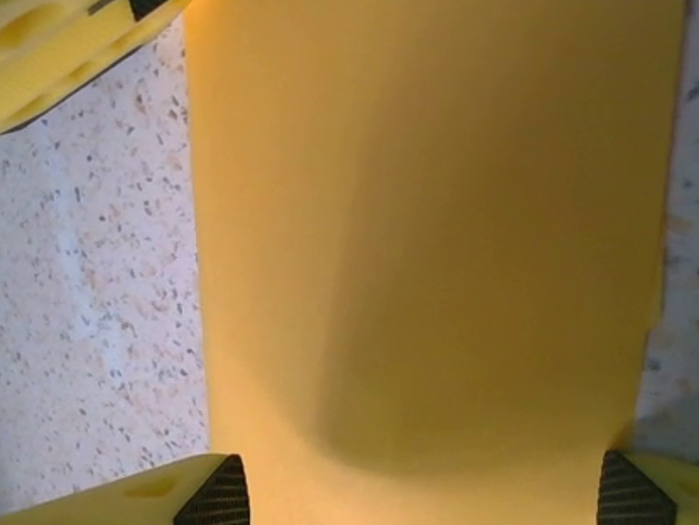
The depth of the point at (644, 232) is 3 inches.
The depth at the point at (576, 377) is 4 inches.
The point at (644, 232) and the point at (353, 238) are 2 inches apart.
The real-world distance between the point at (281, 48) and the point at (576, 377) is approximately 3 inches.
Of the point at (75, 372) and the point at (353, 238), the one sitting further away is the point at (75, 372).
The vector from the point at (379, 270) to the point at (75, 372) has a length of 6 inches.
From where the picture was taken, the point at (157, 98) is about 6 inches away.
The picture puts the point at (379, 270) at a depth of 4 inches.
